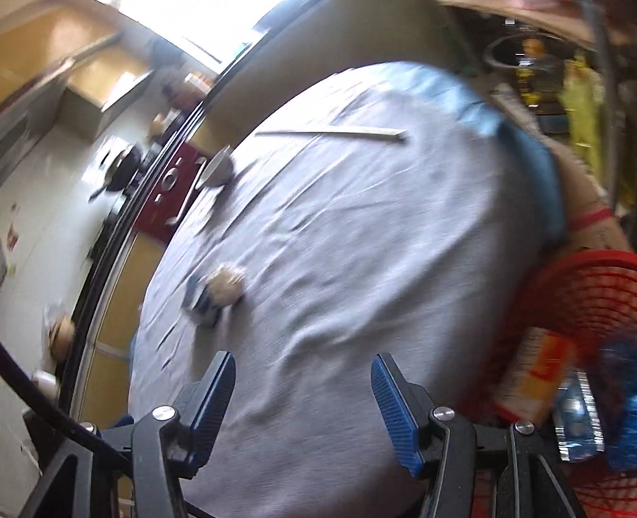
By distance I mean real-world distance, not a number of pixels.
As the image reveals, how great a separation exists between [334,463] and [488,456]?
0.148 meters

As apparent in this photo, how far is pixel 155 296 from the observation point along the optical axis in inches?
26.53

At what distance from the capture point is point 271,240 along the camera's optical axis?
38.2 cm

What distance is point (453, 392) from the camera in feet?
0.499

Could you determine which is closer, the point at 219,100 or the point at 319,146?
the point at 319,146

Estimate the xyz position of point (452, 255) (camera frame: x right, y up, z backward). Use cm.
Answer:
(9.3, 0.4, -18.6)

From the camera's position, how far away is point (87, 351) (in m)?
0.603

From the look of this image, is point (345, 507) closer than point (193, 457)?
No

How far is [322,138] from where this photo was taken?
1.424 feet

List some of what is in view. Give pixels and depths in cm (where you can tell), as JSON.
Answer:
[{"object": "clear package", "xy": [577, 415]}, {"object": "yellow-orange box", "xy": [537, 375], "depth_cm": 17.3}, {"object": "red basket", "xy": [617, 287]}]

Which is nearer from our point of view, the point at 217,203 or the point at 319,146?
the point at 319,146

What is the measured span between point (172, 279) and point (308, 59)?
4.184 feet

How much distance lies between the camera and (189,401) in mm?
79

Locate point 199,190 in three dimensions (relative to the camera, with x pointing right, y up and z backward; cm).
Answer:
(-50.9, 30.1, -115.7)

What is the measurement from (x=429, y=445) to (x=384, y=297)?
0.151 metres

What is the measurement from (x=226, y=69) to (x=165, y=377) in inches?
81.03

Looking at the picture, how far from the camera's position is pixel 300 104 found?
60.6cm

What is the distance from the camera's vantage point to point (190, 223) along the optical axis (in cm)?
74.7
